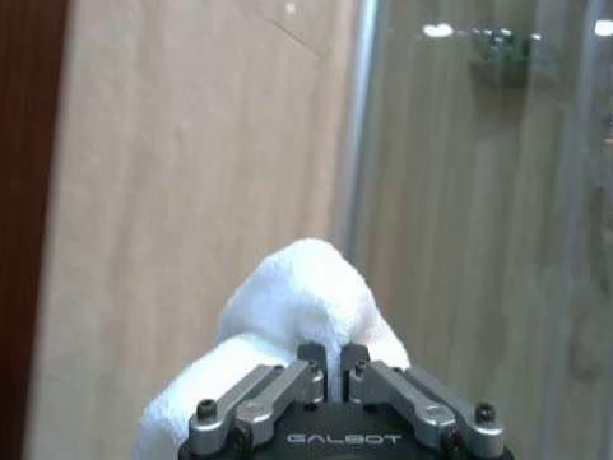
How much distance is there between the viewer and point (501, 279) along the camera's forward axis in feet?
2.086

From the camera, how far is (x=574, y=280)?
0.585m

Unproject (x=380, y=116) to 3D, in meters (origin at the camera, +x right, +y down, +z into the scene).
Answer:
(0.141, -0.162, 0.781)

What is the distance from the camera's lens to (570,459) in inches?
22.84

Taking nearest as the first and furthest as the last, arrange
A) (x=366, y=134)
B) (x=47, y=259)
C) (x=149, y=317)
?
(x=47, y=259), (x=149, y=317), (x=366, y=134)

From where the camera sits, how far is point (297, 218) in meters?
0.734

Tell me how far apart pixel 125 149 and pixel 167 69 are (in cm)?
9.4

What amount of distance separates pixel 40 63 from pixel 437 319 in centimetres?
60.4

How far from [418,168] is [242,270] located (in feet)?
1.092

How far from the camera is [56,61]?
0.406 meters

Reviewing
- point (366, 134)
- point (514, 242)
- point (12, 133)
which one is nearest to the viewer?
point (12, 133)

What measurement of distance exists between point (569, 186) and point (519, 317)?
0.526ft

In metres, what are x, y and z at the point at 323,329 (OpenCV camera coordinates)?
(0.007, 0.032, 0.181)

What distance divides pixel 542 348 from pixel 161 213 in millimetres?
554

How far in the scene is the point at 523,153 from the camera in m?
0.629

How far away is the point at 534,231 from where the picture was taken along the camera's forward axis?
614 mm

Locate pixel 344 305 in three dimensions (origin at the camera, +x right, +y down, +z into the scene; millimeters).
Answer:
(17, 25, 185)

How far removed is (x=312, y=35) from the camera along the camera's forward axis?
0.720 m

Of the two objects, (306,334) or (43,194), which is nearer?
(306,334)

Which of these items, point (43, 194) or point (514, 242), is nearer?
point (43, 194)

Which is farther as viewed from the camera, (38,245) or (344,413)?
(38,245)

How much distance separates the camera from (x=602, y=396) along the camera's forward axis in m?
0.564

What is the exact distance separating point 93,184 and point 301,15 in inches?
15.73
